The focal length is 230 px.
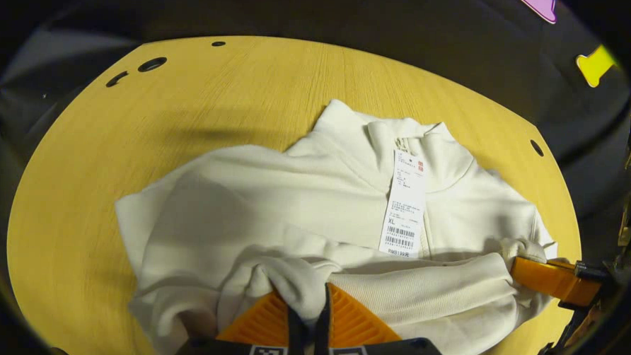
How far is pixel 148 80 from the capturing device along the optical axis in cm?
25.0

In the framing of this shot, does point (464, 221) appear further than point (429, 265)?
Yes

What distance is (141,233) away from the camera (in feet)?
0.429

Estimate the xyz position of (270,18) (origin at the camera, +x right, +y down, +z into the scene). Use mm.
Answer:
(-72, -305, 286)

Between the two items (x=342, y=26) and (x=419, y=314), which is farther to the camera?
(x=342, y=26)

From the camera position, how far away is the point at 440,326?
11.5cm

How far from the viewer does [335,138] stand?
210mm

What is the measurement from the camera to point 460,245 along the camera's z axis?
0.177 metres

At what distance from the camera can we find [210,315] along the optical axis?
0.329 feet

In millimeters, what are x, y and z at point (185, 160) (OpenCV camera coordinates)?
(-122, -19, 189)

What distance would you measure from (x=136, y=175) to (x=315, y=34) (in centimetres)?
36.3

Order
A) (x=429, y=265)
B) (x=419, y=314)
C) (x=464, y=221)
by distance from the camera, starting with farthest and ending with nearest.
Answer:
(x=464, y=221) > (x=429, y=265) > (x=419, y=314)

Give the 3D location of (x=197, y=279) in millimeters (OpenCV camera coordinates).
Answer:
(-76, 74, 118)

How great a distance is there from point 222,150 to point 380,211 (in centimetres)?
14.3

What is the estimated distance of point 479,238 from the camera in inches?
7.30

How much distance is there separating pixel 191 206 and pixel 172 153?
0.284 ft

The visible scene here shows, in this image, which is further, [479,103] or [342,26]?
[479,103]

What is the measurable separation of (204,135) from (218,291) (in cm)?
16.8

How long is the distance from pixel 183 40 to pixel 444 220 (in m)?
0.543

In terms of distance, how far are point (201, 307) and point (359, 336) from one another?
92 millimetres

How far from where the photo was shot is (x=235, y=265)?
12.8 cm

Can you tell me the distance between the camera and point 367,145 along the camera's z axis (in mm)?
217

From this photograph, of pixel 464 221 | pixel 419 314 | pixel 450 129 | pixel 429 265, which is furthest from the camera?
pixel 450 129
